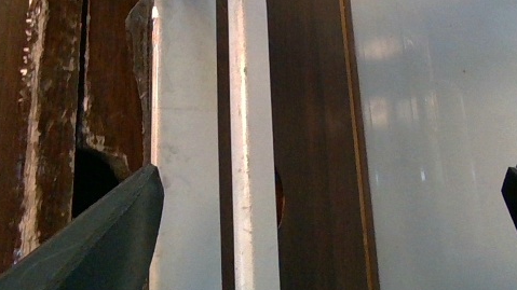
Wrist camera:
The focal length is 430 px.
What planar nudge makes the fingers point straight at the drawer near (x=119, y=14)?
left by 0.063 metres, then up by 0.021 metres
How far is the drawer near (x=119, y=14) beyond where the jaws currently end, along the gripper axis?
0.052 metres
